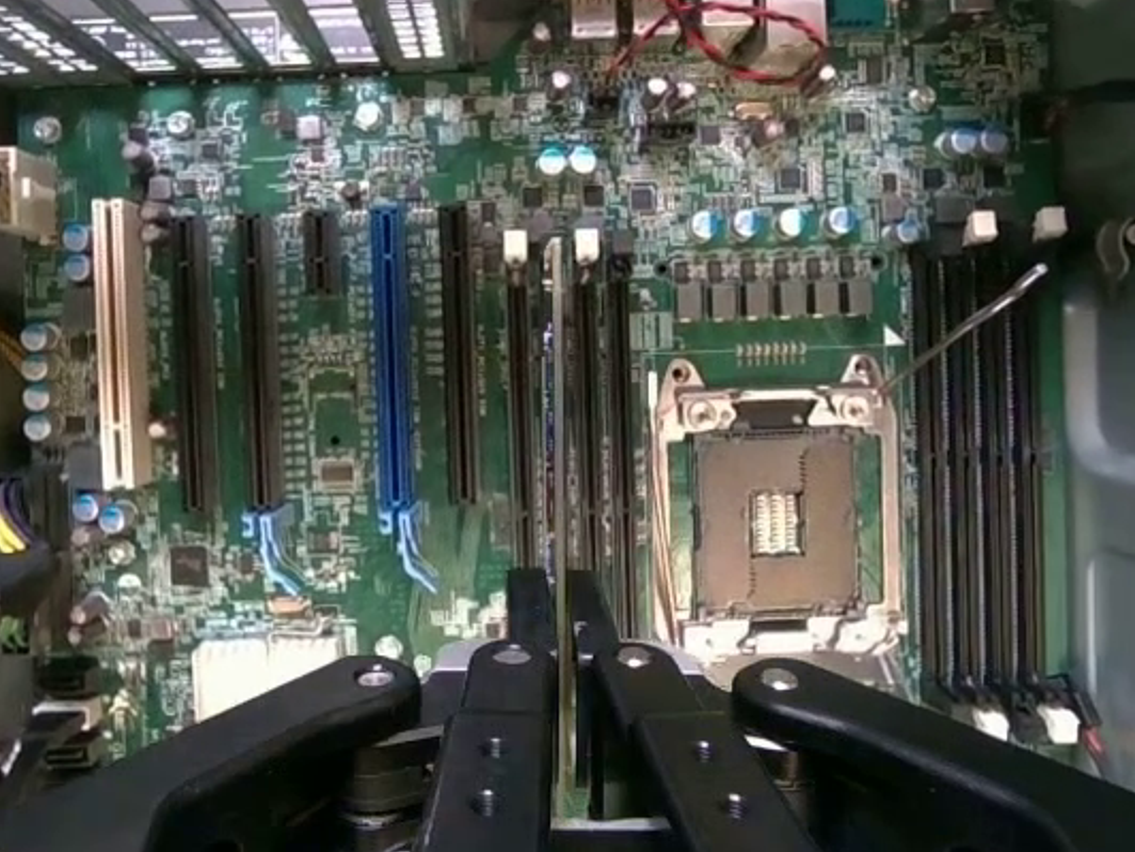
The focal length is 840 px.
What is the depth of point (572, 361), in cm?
25.6
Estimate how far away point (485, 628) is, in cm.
26.1
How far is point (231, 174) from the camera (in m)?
0.261
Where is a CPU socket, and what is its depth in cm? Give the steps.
Location: (779, 519)
Opposite edges: (654, 512), (897, 506)
Apparent span = √((897 - 654)² + (512 - 506)²) = 243 px
True span ≈ 7.6 cm
Depth = focal length · true span / apparent span = 840 · 7.6 / 243 = 26.3 cm
